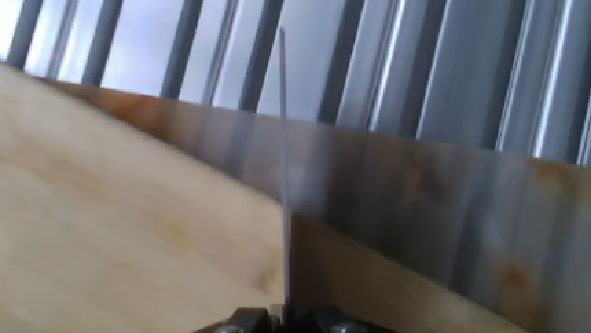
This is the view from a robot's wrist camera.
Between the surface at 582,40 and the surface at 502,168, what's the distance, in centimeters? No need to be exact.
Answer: 7
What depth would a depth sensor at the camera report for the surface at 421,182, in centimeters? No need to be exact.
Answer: 30
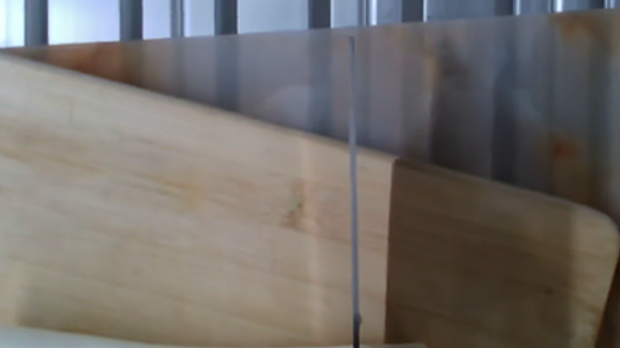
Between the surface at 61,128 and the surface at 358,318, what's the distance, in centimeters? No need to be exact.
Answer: 14
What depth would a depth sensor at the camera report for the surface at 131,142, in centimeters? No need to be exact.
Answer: 30
